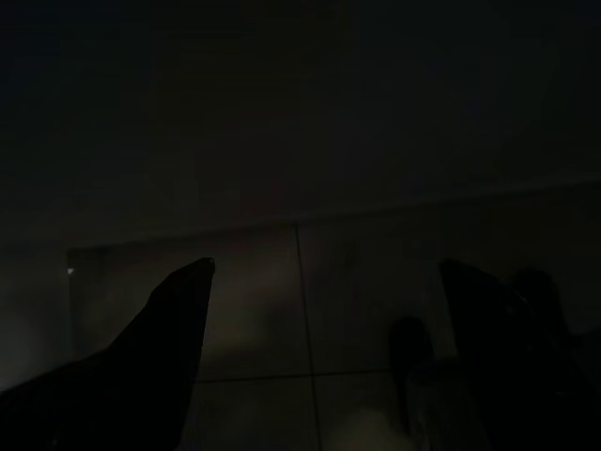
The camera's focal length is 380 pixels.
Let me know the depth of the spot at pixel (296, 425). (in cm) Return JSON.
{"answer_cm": 64.0}
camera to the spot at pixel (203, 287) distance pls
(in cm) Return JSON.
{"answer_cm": 9.9}
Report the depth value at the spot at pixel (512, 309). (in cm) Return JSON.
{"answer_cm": 7.5}
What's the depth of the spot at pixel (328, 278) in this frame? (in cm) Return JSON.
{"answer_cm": 63.5}
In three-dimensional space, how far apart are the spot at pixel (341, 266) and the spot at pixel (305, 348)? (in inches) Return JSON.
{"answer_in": 6.0}
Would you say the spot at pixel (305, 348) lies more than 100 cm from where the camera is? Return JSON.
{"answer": false}
